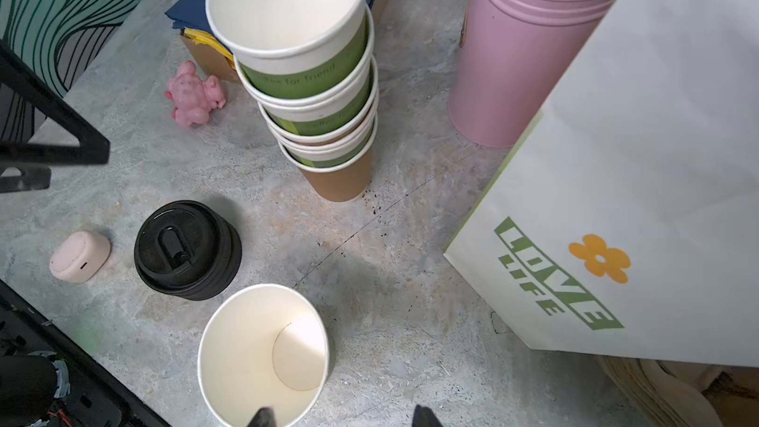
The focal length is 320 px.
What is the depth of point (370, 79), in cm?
21.9
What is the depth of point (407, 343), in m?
0.29
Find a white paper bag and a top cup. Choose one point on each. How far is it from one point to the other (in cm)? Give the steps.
White paper bag: pixel (614, 244), depth ≈ 13.0 cm
Top cup: pixel (287, 18), depth ≈ 19.0 cm
Offset in the image plane ≈ 19.3 cm
Depth offset = 19.0 - 13.0 = 6.0 cm
Straight-line distance = √(offset in the image plane² + depth offset²) = √(19.3² + 6.0²) = 20.2 cm
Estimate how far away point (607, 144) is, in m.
0.10
